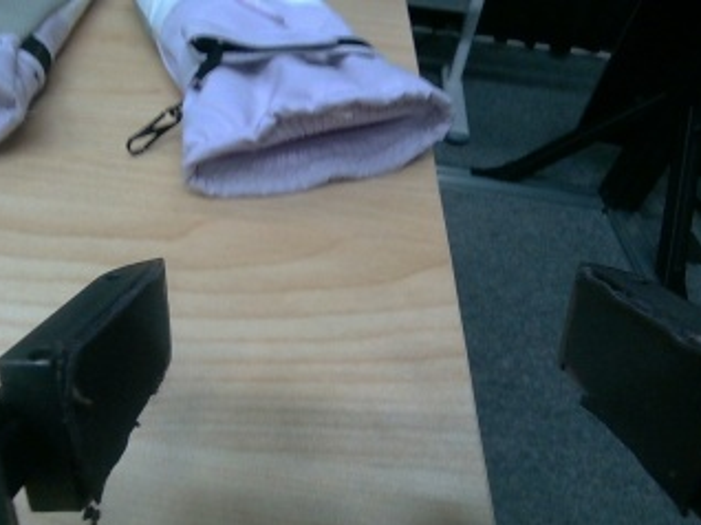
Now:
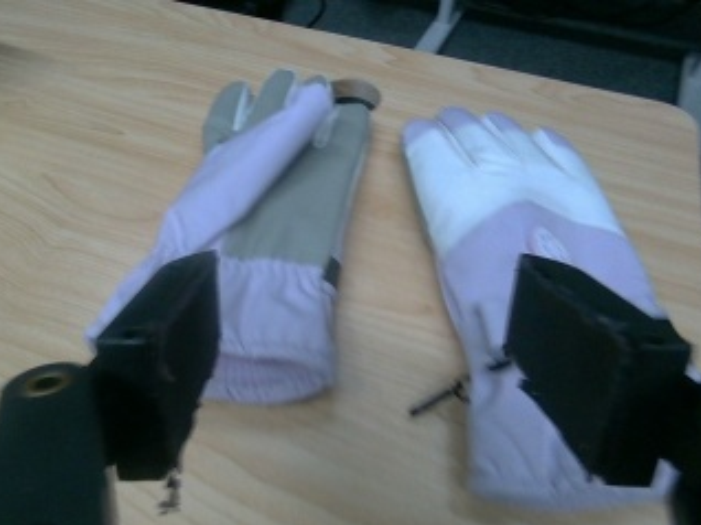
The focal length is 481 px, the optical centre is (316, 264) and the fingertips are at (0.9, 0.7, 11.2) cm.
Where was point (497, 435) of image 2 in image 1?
[202, 112]
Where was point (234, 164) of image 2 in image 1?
out of view
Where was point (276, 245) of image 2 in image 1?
out of view
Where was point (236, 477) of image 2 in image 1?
out of view
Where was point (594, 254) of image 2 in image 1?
[298, 12]
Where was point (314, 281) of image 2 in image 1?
[5, 43]
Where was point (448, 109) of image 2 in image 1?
out of view
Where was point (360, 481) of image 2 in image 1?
[66, 206]
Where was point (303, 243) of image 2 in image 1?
out of view
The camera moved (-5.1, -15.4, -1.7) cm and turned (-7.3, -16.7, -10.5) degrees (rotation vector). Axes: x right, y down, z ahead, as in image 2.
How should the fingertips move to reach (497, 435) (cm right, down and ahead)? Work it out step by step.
In image 1: (202, 112)
Lens distortion: small
Corrected for the turn = (202, 112) rotated by (7.3, 16.7, 10.5) degrees = (378, 39)
Shift in y = 39 − 435 = -396 px
Pixels from centre = 39 − 264 = -225 px
Depth = (focal length × move down − pixels from centre × move ahead) / shift = (481 × (-15.4) − (-225) × (-1.7)) / (-396) = (-7407.4 − 382.5) / (-396) = -7789.9 / (-396) = 19.7 cm
Right of the camera = (x − centre x) × depth / focal length = (497 − 316) × 19.7 / 481 = 7.4 cm
Down from the camera = (y − centre y) × depth / focal length = (435 − 264) × 19.7 / 481 = 7.0 cm
Offset = (right, down, depth) − fingertips = (7.4, 7.0, 19.7) − (0.9, 0.7, 11.2) = (6.5, 6.3, 8.5) cm
Between the fingers? no
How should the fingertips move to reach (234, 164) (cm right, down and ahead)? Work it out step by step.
In image 1: out of view, so can't triangulate
Estimated depth ≈ 27.0 cm
Right of the camera = (x − centre x) × depth / focal length = (234 − 316) × 27.0 / 481 = -4.6 cm
Down from the camera = (y − centre y) × depth / focal length = (164 − 264) × 27.0 / 481 = -5.6 cm
Offset = (right, down, depth) − fingertips = (-4.6, -5.6, 27.0) − (0.9, 0.7, 11.2) = (-5.5, -6.3, 15.8) cm
Between the fingers? no
